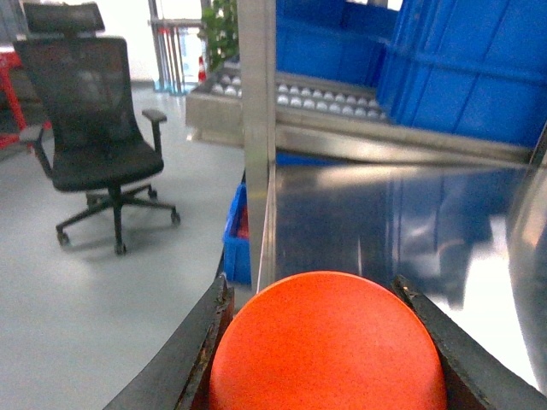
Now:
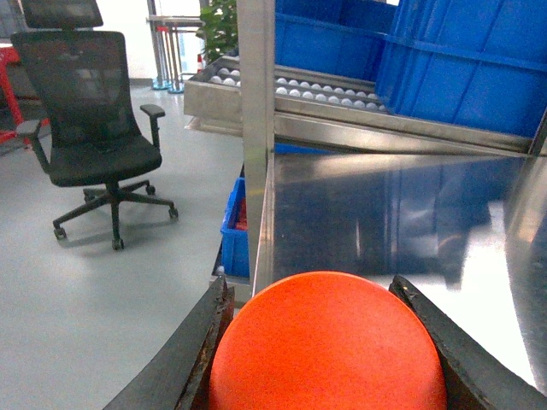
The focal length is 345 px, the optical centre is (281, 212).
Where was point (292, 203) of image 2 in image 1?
[294, 218]
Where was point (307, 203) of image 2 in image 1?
[308, 218]
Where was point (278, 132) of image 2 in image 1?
[279, 144]
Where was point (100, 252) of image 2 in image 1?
[102, 257]
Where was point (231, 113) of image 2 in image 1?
[232, 124]
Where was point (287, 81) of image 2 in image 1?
[288, 89]
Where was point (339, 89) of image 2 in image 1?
[340, 97]
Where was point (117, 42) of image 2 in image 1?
[119, 48]
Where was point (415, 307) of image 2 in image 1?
on the gripper
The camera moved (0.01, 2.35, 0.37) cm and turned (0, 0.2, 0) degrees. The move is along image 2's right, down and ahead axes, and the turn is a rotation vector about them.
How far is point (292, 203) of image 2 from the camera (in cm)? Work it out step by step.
Match in image 1: (294, 218)
Lens distortion: small
With the camera's turn undone = (294, 218) rotated by (0, -0.2, 0) degrees = (293, 218)
Disparity in y = 218 - 203 = 15 px
Pixels from centre = 218 - 212 = 6 px
Depth = (focal length * move down - pixels from centre * move ahead) / disparity = (345 * 2.35 - 6 * 0.37) / 15 = (810.75 - 2.22) / 15 = 808.53 / 15 = 53.9 cm
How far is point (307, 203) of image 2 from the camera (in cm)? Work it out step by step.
Match in image 1: (308, 218)
Lens distortion: small
With the camera's turn undone = (308, 218) rotated by (0, -0.2, 0) degrees = (307, 218)
Disparity in y = 218 - 203 = 15 px
Pixels from centre = 218 - 212 = 6 px
Depth = (focal length * move down - pixels from centre * move ahead) / disparity = (345 * 2.35 - 6 * 0.37) / 15 = (810.75 - 2.22) / 15 = 808.53 / 15 = 53.9 cm
